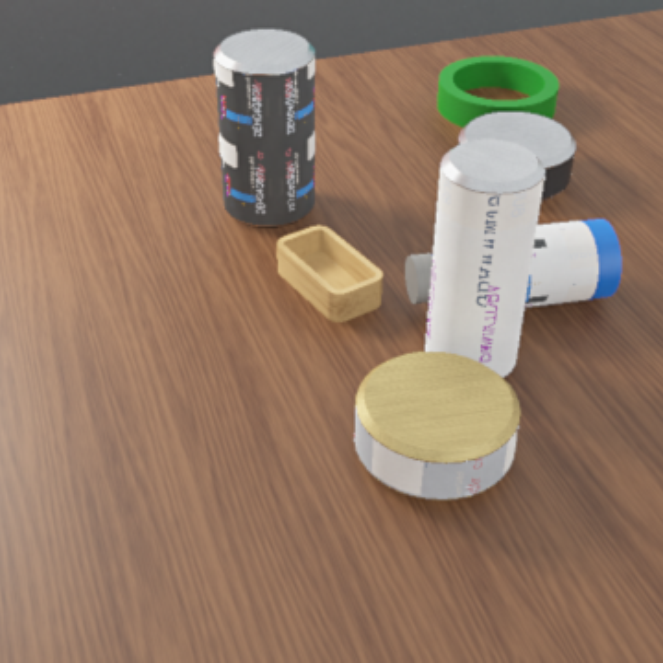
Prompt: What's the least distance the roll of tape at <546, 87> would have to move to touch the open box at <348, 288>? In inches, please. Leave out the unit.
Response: 8.5

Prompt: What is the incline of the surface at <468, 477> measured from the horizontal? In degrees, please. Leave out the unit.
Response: 90

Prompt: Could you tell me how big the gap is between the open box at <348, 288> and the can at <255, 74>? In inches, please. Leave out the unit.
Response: 1.4

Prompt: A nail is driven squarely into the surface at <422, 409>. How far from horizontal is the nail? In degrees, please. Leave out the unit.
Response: 90

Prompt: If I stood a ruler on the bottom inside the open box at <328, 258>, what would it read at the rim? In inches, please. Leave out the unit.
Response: 0.7

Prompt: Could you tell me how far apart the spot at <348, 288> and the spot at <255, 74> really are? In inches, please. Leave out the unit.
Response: 5.9

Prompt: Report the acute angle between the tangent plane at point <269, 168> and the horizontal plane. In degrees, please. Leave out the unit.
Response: 90

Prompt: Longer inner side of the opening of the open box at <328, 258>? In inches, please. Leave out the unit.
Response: 2.6

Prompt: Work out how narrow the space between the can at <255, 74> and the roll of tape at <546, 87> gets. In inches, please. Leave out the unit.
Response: 6.4

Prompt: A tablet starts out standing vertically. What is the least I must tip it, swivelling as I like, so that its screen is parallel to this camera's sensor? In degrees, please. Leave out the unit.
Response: 38

